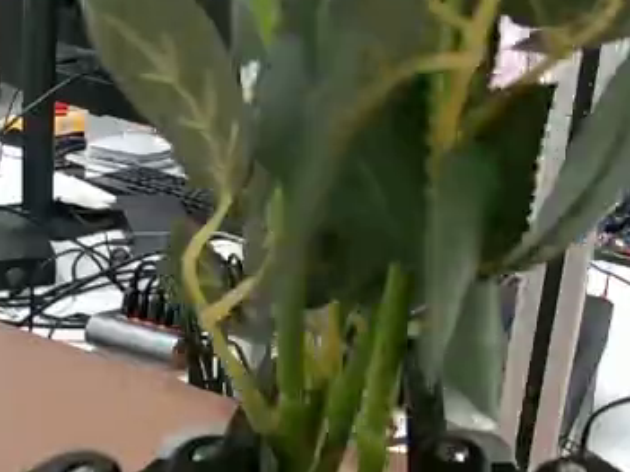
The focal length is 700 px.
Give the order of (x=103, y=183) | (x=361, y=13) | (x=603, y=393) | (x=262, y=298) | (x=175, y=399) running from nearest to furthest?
(x=361, y=13), (x=262, y=298), (x=175, y=399), (x=603, y=393), (x=103, y=183)

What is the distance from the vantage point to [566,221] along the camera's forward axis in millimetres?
110

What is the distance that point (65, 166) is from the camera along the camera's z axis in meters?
1.263

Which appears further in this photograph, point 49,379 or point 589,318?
point 589,318

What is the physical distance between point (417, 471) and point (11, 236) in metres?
0.846

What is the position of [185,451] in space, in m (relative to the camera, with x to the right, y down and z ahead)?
(-0.020, 0.033, 0.114)

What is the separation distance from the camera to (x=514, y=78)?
10.6 cm

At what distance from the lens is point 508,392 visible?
449 millimetres

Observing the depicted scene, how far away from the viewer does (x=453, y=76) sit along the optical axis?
4.07 inches

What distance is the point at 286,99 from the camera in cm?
10.9

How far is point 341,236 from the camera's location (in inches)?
4.56

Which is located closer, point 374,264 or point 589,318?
point 374,264

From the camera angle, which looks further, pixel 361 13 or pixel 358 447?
pixel 358 447

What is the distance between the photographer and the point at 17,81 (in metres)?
1.047

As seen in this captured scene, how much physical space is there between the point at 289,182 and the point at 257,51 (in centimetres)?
2.2

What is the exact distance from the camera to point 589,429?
23.45 inches

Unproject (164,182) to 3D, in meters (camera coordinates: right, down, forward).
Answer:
(-0.251, -0.093, 1.202)

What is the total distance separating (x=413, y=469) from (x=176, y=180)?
1.149 m

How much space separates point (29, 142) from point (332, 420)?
94.4 cm

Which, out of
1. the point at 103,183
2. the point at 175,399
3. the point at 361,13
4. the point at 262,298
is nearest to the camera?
the point at 361,13

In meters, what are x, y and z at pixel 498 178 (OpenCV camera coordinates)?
(0.030, -0.009, 0.110)

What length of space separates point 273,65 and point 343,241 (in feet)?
0.101
